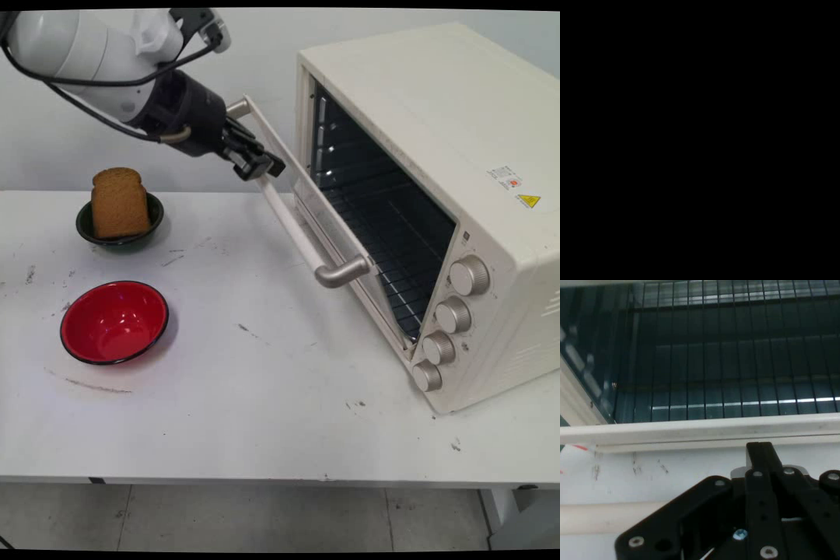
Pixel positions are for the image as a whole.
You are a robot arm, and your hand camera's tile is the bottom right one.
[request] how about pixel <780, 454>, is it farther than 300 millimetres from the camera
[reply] Yes.
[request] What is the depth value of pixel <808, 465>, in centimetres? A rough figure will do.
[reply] 46 centimetres.
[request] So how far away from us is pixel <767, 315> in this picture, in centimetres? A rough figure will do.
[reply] 55 centimetres.
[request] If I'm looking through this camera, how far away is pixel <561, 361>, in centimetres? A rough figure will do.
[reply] 31 centimetres.
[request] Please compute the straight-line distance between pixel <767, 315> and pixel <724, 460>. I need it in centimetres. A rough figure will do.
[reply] 24 centimetres.
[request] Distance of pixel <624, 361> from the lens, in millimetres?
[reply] 499 millimetres.
